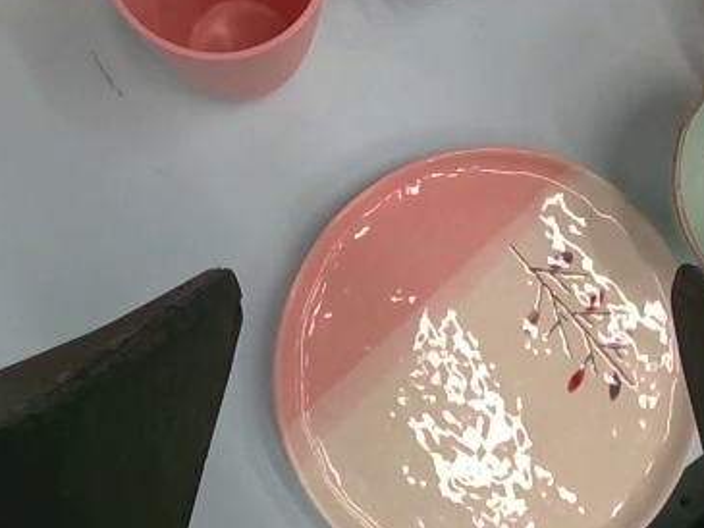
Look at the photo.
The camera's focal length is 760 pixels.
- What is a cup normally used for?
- A cup is normally used for holding drinks.
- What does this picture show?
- A glossy pink and cream plate with a berry-branch design lies on a pale surface between dark gripper fingers, with a pink cup and part of a pale green dish nearby.
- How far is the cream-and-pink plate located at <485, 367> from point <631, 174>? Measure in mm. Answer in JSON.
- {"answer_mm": 126}
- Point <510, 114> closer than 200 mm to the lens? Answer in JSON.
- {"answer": false}
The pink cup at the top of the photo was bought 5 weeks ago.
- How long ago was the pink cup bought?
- The pink cup was bought 5 weeks ago.
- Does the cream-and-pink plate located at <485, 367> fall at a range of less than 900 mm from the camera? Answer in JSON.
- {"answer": true}
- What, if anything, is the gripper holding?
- Nothing
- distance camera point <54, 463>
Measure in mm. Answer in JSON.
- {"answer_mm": 92}
